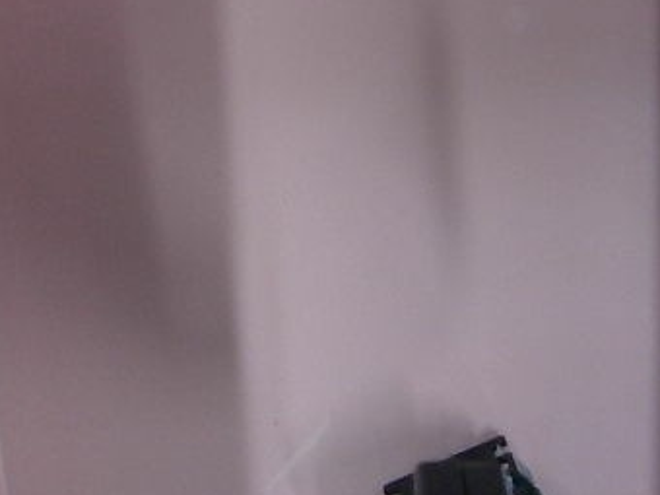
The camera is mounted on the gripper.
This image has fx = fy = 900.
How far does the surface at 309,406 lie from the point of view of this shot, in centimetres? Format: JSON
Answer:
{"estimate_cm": 21.4}
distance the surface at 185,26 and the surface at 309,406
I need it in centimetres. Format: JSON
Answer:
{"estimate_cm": 9.1}
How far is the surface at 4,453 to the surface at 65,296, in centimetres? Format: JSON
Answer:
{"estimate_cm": 4.0}
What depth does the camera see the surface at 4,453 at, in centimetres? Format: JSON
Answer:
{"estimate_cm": 21.5}
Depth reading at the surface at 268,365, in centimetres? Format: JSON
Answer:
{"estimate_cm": 21.1}
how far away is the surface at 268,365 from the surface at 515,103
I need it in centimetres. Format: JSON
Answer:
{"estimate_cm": 8.2}
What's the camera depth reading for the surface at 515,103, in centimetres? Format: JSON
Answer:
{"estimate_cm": 19.7}
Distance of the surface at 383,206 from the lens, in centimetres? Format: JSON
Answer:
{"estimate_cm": 20.3}
